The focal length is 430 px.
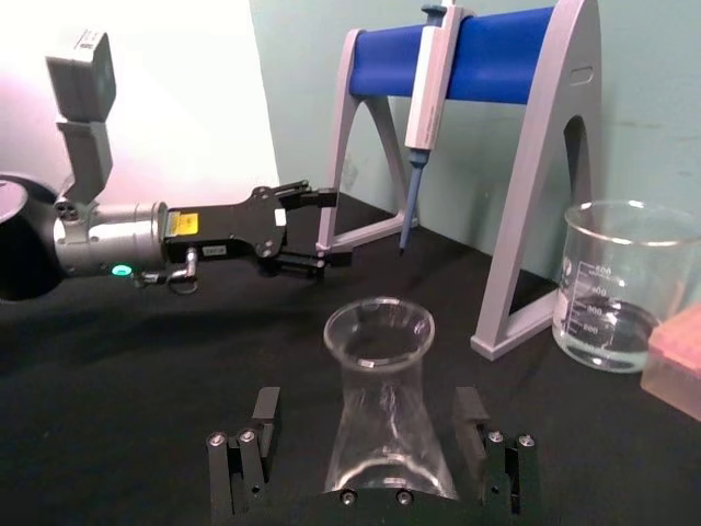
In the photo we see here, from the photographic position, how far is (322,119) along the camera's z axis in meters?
0.81

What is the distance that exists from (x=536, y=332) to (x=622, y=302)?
0.09 m

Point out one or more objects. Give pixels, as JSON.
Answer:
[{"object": "flask", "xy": [380, 404]}]

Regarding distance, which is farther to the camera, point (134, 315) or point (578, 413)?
point (134, 315)

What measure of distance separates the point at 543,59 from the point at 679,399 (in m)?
0.26

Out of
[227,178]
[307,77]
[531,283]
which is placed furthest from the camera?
[227,178]

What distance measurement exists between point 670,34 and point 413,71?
206 millimetres

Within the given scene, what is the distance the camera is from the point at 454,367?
0.37 metres

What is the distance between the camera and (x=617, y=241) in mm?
298

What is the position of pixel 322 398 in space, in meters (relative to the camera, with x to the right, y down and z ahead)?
(-0.020, 0.108, 0.345)

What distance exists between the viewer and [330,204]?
15.71 inches

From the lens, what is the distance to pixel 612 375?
343 millimetres

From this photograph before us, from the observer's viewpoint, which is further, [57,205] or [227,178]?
[227,178]

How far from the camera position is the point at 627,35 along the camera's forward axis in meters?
0.35

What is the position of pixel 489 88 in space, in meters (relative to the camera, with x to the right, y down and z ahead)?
(0.116, -0.144, 0.354)

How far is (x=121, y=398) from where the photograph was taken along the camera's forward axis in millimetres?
364

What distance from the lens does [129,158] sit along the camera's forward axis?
93.1 centimetres

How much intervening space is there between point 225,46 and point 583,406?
94.9 cm
